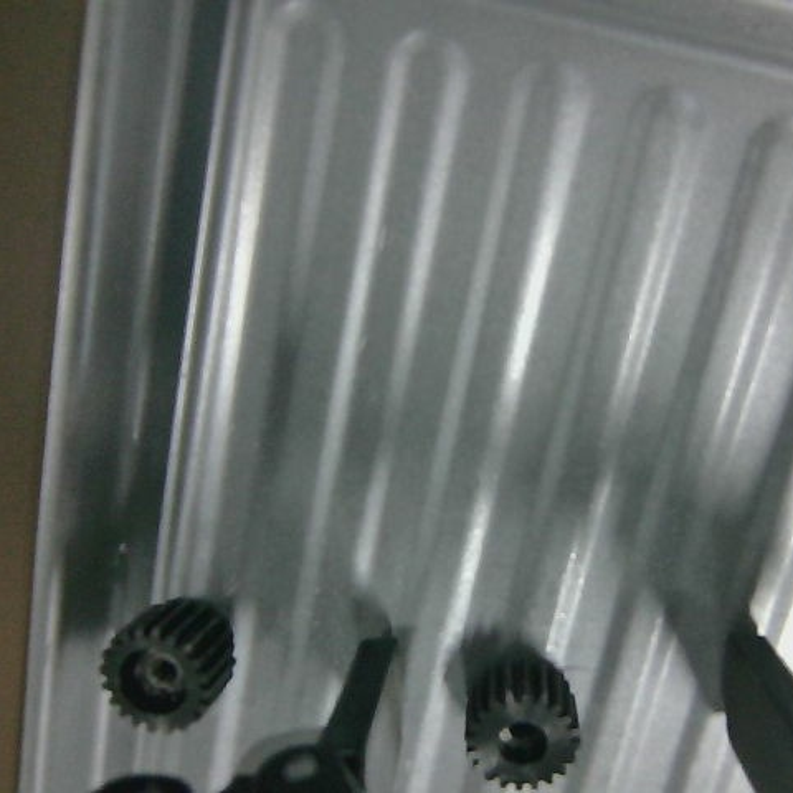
The small black bearing gear located at [167, 661] has a depth from the camera of 0.140 metres.
The lateral and vertical move bringing the gripper in line with the small black bearing gear located at [167, 661] is 0.073 metres to the left and 0.011 metres up.
